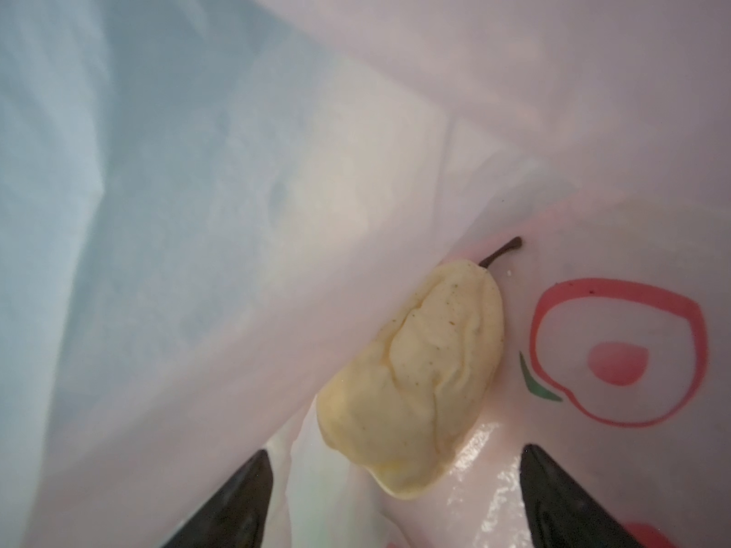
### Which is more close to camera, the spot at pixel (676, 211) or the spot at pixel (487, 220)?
Comparing how far the spot at pixel (676, 211) and the spot at pixel (487, 220) are from the camera, the nearer is the spot at pixel (676, 211).

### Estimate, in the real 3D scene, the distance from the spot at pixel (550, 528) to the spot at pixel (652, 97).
The distance separating the spot at pixel (550, 528) and the spot at pixel (652, 97) is roughly 13.4 cm.

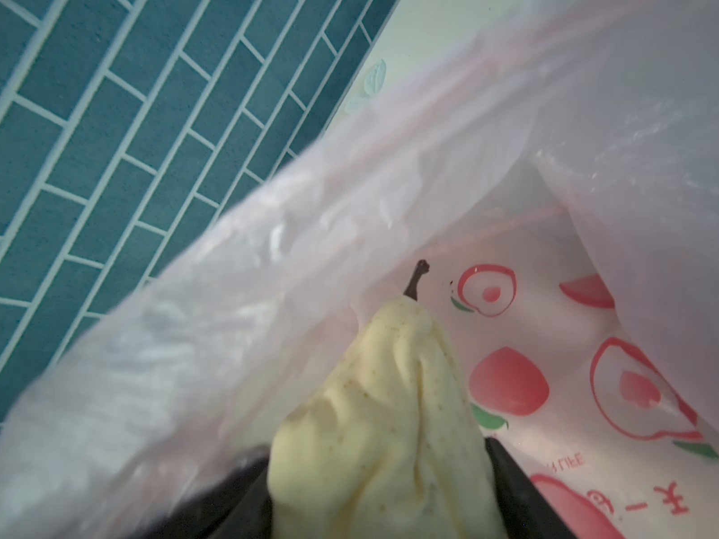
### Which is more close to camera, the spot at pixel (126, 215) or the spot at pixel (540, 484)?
Comparing how far the spot at pixel (126, 215) and the spot at pixel (540, 484) are from the camera, the nearer is the spot at pixel (540, 484).

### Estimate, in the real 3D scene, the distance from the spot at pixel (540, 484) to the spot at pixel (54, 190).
The distance separating the spot at pixel (540, 484) and the spot at pixel (54, 190) is roughly 47.6 cm.

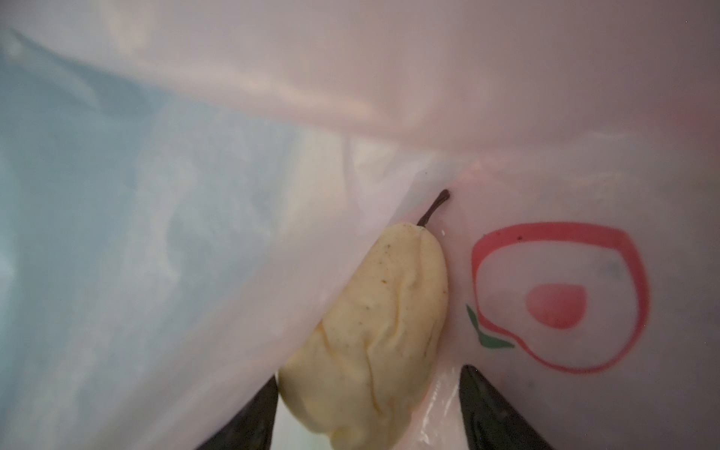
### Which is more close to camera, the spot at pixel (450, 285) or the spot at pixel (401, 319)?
Comparing how far the spot at pixel (450, 285) and the spot at pixel (401, 319) are from the camera, the nearer is the spot at pixel (401, 319).

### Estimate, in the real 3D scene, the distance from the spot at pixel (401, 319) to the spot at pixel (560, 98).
The distance separating the spot at pixel (401, 319) and the spot at pixel (560, 98) is roughly 9.2 cm.

